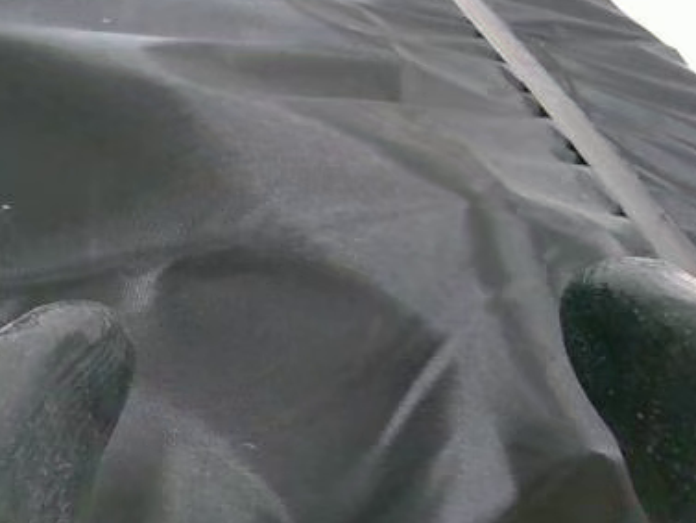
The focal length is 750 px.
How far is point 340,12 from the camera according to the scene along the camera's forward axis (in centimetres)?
34.1

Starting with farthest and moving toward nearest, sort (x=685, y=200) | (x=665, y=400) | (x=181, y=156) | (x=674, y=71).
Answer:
1. (x=674, y=71)
2. (x=685, y=200)
3. (x=181, y=156)
4. (x=665, y=400)

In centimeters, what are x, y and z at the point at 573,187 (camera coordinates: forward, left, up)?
(23.9, -6.9, 2.3)

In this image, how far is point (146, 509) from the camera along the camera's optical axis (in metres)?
0.134

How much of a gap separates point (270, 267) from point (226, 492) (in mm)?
50

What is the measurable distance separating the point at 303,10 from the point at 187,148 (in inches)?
6.39

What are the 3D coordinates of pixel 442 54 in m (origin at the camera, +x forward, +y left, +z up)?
(0.322, -0.039, 0.088)

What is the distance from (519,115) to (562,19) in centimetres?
16.2

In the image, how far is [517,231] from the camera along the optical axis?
0.646ft

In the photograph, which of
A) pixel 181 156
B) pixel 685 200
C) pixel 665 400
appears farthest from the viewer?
pixel 685 200

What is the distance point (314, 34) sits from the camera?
30.3 centimetres

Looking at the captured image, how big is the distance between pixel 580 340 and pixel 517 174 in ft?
0.440

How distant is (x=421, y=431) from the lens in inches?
5.93

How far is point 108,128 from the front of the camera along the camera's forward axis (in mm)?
191

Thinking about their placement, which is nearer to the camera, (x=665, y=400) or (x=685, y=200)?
(x=665, y=400)

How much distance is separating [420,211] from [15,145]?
103 millimetres

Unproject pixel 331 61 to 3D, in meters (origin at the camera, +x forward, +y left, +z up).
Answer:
(0.279, 0.007, 0.074)

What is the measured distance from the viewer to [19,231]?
165 mm

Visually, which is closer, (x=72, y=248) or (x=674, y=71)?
(x=72, y=248)

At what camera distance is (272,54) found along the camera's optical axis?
269 mm

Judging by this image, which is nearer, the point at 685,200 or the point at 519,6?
the point at 685,200

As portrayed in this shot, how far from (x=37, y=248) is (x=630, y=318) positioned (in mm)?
126

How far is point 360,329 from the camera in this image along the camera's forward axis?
0.161 metres
